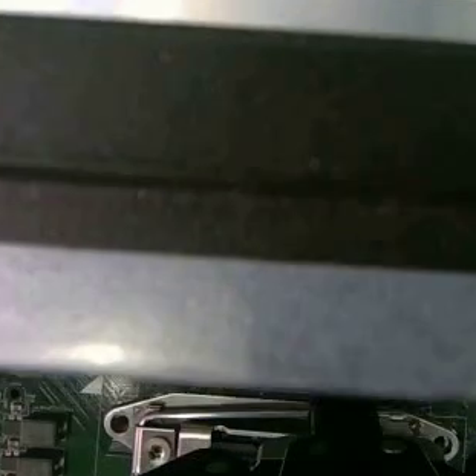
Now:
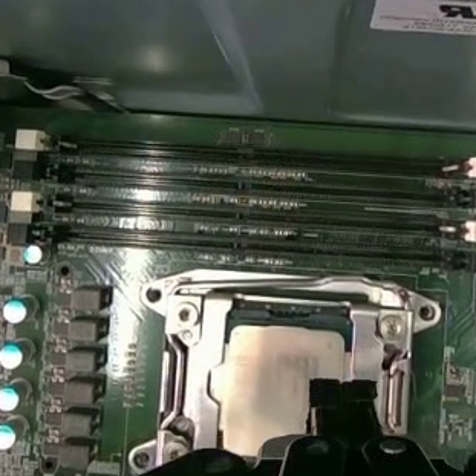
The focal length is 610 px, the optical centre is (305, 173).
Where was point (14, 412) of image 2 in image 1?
out of view
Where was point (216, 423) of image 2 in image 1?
out of view
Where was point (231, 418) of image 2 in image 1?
out of view
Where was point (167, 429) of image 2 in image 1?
out of view
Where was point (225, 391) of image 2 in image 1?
out of view
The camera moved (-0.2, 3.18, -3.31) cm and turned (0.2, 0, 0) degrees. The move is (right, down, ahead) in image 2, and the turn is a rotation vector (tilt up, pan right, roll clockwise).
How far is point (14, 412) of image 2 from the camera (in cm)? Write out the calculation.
Same point in image 1: out of view, so can't triangulate
Depth by eye ~ 20.6 cm
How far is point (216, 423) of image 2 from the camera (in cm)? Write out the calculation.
Same point in image 1: out of view, so can't triangulate
Depth by eye ~ 20.0 cm
